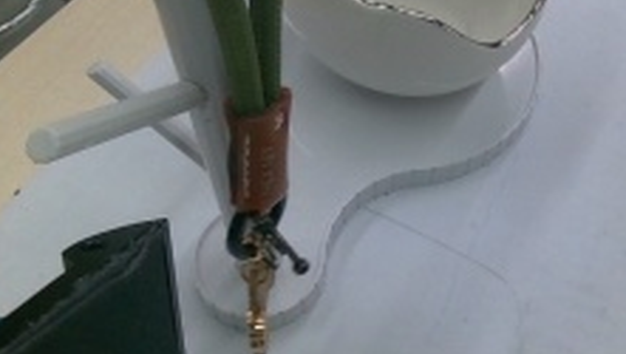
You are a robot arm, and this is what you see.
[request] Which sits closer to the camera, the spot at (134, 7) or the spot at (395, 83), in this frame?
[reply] The spot at (395, 83) is closer.
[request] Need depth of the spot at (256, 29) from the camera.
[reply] The depth is 0.142 meters.
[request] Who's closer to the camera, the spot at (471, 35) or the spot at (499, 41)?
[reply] The spot at (499, 41), it seems.
